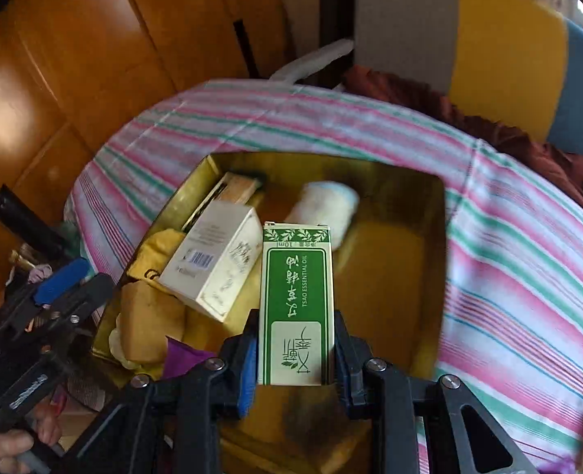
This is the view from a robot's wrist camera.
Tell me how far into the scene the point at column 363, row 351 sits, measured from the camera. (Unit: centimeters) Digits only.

8.4

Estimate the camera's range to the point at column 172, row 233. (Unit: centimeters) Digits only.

21.9

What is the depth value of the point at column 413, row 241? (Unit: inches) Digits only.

8.7

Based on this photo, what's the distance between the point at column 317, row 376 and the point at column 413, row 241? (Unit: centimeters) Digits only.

18.0

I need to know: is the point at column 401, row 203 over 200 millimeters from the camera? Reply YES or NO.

YES

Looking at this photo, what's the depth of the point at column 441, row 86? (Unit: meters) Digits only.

0.613

